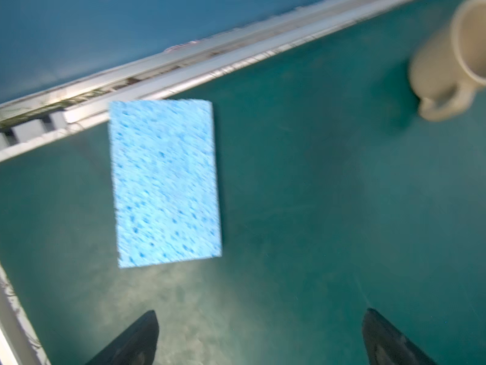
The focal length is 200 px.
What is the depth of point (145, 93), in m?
0.169
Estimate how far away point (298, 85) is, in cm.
19.6
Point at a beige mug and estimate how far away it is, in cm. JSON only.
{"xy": [449, 56], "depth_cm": 16.6}
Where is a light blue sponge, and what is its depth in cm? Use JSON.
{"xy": [161, 133], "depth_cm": 16.0}
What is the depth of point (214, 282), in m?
0.178
